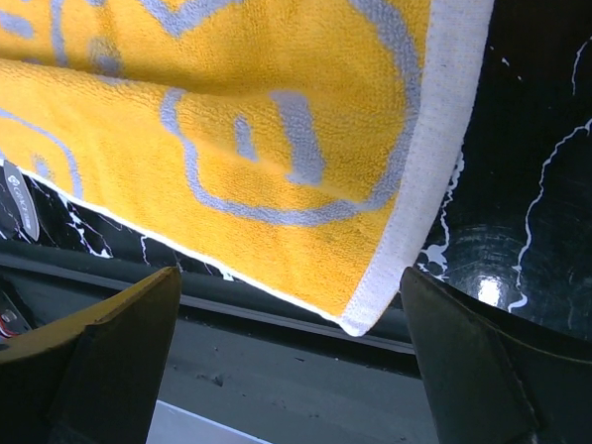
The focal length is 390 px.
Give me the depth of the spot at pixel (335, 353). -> 8.4 in.
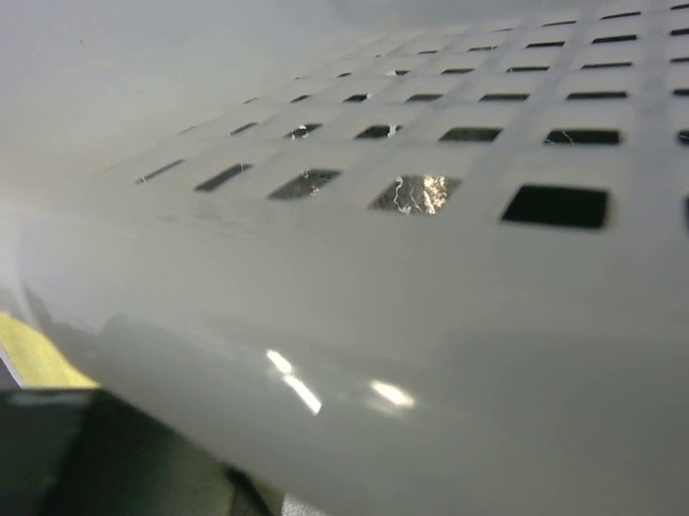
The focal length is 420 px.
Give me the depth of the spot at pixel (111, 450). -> 1.5 in.
